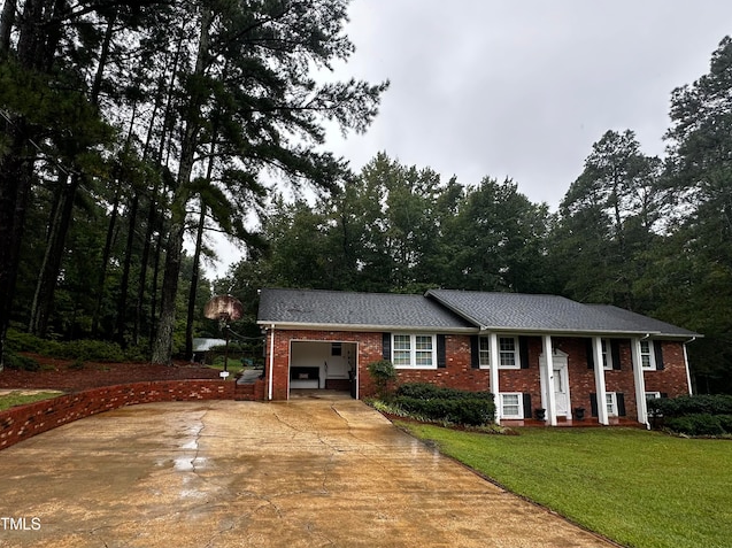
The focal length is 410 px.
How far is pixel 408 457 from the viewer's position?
6734 mm

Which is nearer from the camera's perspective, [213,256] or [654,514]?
[654,514]

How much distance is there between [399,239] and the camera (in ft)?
96.4

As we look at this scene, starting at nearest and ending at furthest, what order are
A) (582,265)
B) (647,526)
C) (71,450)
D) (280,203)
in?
(647,526)
(71,450)
(582,265)
(280,203)

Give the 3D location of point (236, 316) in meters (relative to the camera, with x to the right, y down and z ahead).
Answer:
(-4.96, 1.62, 15.70)

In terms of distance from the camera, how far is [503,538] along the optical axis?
150 inches

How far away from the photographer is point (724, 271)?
17.4 metres

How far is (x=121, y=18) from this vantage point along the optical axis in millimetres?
11771

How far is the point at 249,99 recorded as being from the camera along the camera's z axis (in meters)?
15.1

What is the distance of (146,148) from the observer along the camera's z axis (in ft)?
57.7

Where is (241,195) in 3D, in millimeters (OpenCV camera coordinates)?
(-4958, -3126, 16424)

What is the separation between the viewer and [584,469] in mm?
7450

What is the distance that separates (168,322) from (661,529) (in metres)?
14.2

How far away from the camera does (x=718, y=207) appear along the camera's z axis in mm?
17912

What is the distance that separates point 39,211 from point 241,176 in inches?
624

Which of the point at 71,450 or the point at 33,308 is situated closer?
the point at 71,450

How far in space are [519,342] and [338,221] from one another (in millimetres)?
17746

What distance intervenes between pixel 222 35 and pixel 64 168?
8251 mm

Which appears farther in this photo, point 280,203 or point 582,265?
point 280,203

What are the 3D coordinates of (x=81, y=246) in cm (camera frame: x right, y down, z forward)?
(-1449, -141, 2092)

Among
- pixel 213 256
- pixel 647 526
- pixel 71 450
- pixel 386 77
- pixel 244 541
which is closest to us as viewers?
pixel 244 541

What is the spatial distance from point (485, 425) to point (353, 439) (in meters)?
5.43

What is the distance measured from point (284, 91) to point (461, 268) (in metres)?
18.1
